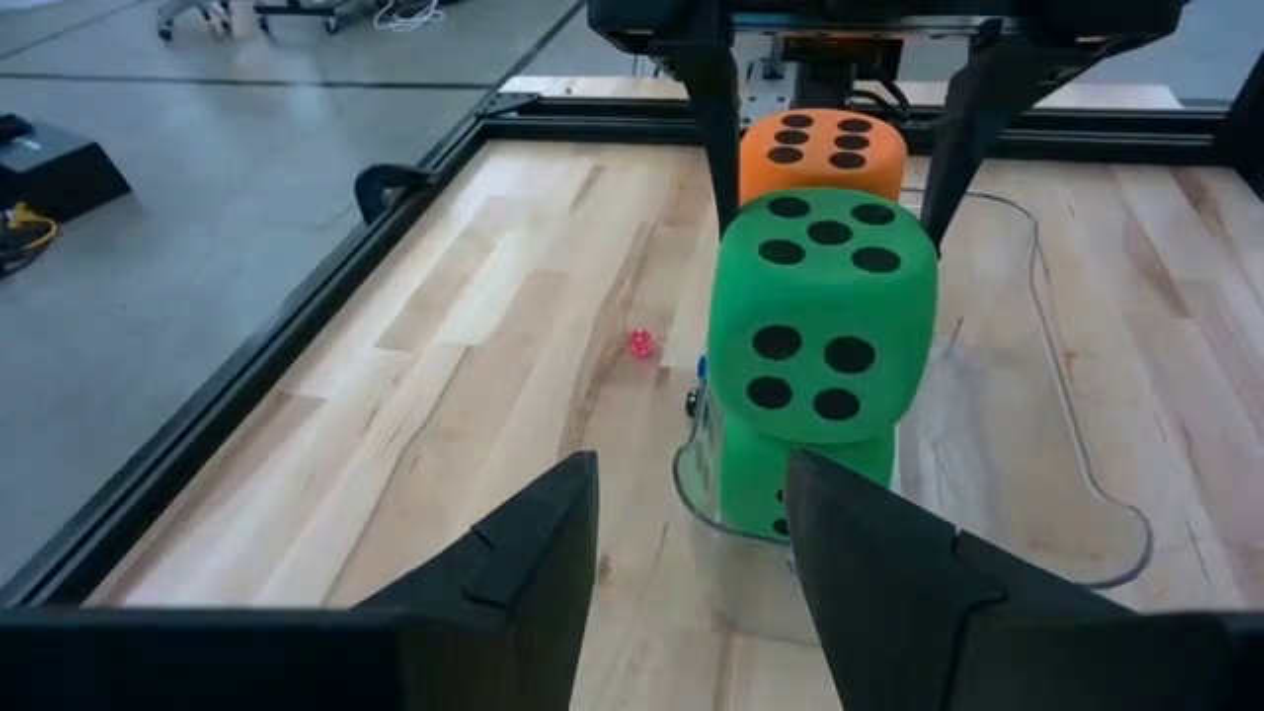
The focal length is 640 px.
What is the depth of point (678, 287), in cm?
50.6
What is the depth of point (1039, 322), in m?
0.443
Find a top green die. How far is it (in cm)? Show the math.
Position in the image: (826, 269)
Edge pixels: (711, 305), (931, 325)
Apparent size = √((931 - 711)² + (325 - 305)²) = 221 px
True size ≈ 7.7 cm
Depth = focal length × true size / apparent size = 640 × 7.7 / 221 = 22.3 cm
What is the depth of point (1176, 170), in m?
0.563
